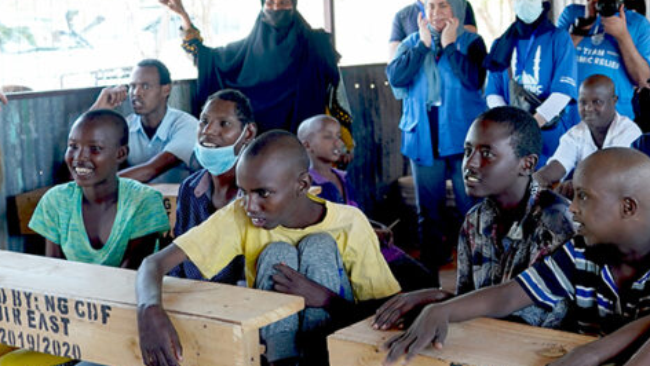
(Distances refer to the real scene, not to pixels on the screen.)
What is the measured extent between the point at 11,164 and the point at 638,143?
3.33 meters

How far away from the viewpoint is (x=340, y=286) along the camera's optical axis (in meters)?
2.78

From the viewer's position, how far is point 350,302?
9.18ft

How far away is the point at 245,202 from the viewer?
2874 millimetres

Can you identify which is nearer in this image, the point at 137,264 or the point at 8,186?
the point at 137,264

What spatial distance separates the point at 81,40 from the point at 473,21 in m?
2.47

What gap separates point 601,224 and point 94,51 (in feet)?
14.2

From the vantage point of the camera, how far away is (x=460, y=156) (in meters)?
5.73

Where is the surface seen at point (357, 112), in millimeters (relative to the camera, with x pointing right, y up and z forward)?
(263, 566, 8054)

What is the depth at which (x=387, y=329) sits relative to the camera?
7.42 ft

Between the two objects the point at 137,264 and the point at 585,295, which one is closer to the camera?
the point at 585,295

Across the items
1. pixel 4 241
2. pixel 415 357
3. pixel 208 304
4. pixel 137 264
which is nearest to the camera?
pixel 415 357

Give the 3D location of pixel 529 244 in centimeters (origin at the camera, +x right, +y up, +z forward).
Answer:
(55, -17, 268)

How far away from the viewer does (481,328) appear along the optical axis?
2.22 m

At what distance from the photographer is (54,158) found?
563cm

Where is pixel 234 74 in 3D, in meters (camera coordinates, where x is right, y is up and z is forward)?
(-0.54, 0.66, 6.27)

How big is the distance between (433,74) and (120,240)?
2.70m

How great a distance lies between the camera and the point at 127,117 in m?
5.68

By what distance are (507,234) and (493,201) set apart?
0.13 meters

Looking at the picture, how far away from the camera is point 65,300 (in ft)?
9.36

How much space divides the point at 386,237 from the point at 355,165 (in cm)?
385

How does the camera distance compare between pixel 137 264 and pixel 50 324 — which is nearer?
pixel 50 324

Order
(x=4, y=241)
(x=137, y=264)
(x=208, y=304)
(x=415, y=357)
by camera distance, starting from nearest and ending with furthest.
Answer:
(x=415, y=357) < (x=208, y=304) < (x=137, y=264) < (x=4, y=241)
